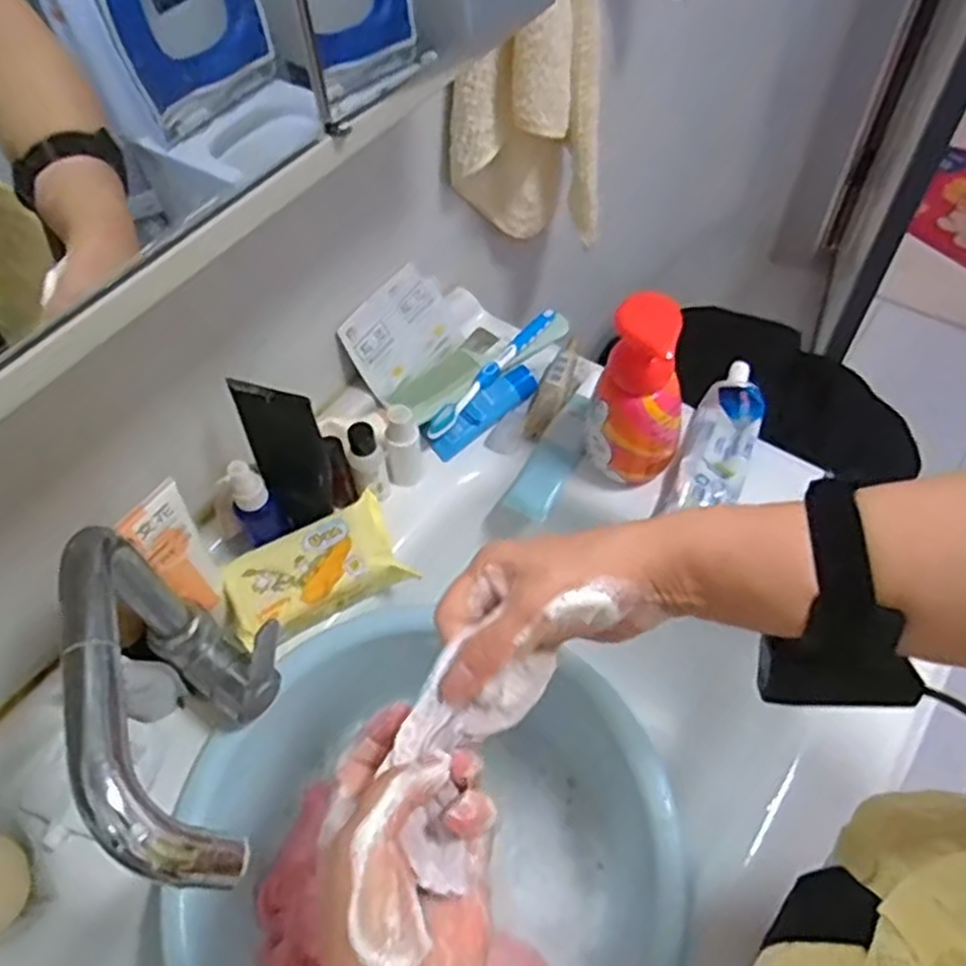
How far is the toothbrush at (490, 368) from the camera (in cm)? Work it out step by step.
Edges: (426, 438), (554, 310)
True size across the line of sight ≈ 15.8 cm
Size in the image = √((554 − 426)² + (438 − 310)²) = 181 px
Focal length ≈ 770 px
Depth = focal length × true size / size in the image = 770 × 15.8 / 181 = 67.2 cm
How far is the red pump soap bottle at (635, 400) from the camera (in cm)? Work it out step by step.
Edges: (658, 292), (624, 485)
True size across the line of sight ≈ 14.3 cm
Size in the image = √((658 − 624)² + (485 − 292)²) = 196 px
Depth = focal length × true size / size in the image = 770 × 14.3 / 196 = 56.2 cm
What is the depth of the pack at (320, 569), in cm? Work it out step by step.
Edges: (230, 617), (389, 535)
True size across the line of sight ≈ 13.0 cm
Size in the image = √((389 − 230)² + (617 − 535)²) = 179 px
Depth = focal length × true size / size in the image = 770 × 13.0 / 179 = 55.9 cm
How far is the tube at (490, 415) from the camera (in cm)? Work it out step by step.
Edges: (433, 450), (533, 372)
True size across the line of sight ≈ 10.8 cm
Size in the image = √((533 − 433)² + (450 − 372)²) = 127 px
Depth = focal length × true size / size in the image = 770 × 10.8 / 127 = 65.5 cm
